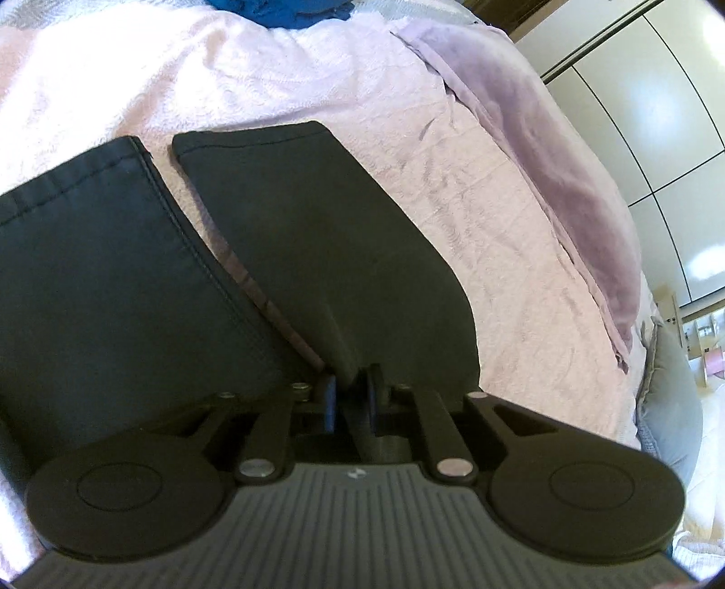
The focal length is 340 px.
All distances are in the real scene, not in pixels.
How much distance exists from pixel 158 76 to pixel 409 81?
0.298 m

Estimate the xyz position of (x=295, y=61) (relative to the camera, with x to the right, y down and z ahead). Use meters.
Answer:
(-0.053, -0.213, 0.257)

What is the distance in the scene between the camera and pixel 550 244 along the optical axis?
0.421 meters

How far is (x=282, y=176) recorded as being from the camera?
19.6cm

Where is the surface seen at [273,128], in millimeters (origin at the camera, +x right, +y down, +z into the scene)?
(-55, -114, 212)

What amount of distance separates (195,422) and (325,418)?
0.124 feet

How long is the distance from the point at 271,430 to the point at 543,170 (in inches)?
20.09

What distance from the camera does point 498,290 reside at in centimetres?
31.2

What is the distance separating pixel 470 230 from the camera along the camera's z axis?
0.317 meters

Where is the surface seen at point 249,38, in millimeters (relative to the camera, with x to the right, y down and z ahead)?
(-92, -226, 230)

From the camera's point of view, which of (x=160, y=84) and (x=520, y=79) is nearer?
(x=160, y=84)

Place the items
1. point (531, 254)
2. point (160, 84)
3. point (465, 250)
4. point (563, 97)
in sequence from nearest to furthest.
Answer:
point (160, 84) < point (465, 250) < point (531, 254) < point (563, 97)

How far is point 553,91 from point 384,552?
1.941 meters

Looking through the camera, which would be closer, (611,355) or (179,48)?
(179,48)

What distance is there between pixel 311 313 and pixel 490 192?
11.58 inches

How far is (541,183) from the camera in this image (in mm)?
435

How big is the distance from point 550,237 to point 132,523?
20.42 inches

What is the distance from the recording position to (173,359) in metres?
0.129

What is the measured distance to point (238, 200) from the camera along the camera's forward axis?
173 mm

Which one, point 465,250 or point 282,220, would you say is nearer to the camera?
point 282,220

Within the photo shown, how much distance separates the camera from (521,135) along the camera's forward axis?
0.418 metres

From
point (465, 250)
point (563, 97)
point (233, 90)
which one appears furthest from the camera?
point (563, 97)

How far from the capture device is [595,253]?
45.7cm
